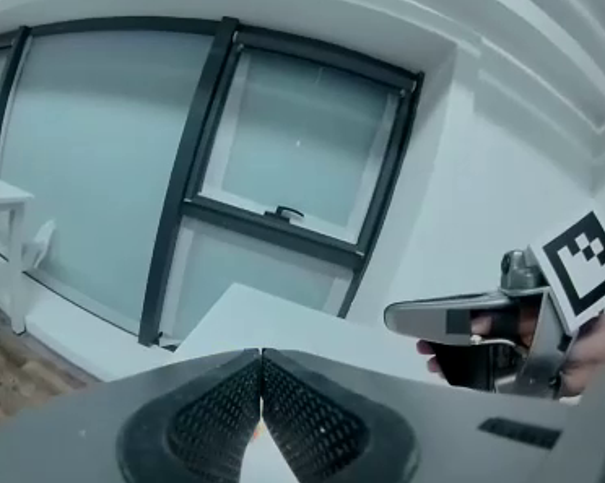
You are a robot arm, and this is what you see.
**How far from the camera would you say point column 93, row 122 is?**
94.9 centimetres.

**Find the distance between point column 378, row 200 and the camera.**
106.3 centimetres.

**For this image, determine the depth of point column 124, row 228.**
107.0 centimetres.

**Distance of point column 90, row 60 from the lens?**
87.1 centimetres.

